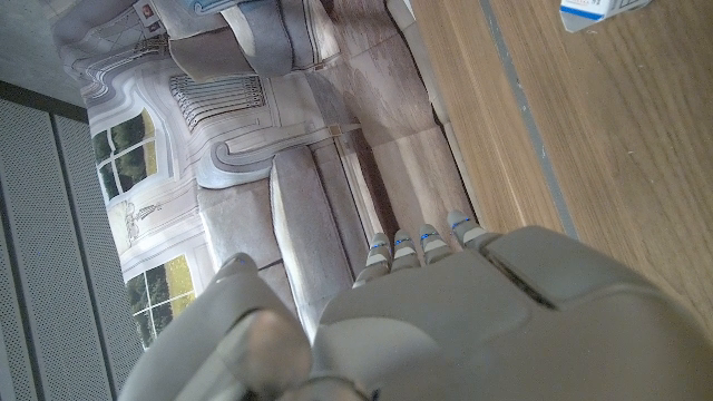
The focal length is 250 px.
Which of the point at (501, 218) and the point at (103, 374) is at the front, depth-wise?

point at (501, 218)

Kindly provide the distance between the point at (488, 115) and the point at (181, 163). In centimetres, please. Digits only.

62.1

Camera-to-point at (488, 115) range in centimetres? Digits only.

36.5

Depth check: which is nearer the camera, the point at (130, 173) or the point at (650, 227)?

point at (650, 227)

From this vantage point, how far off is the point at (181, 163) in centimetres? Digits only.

55.5

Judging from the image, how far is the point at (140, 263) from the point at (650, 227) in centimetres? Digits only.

81.1

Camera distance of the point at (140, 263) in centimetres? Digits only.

56.6

